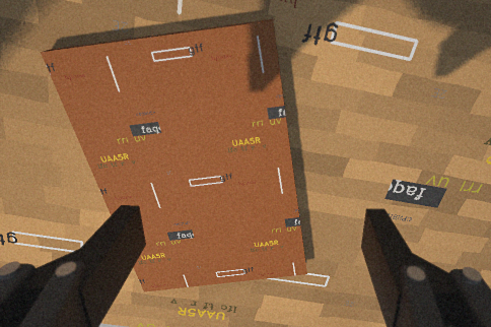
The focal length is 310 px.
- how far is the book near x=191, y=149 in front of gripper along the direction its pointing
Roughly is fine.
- 66 millimeters forward.
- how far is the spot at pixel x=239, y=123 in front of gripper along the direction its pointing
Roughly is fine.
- 66 millimeters forward.
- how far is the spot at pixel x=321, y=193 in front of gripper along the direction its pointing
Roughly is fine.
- 78 millimeters forward.
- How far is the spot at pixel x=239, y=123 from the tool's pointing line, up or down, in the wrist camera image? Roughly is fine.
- It's 16 millimeters up.
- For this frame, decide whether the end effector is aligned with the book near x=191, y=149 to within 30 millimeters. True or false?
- False
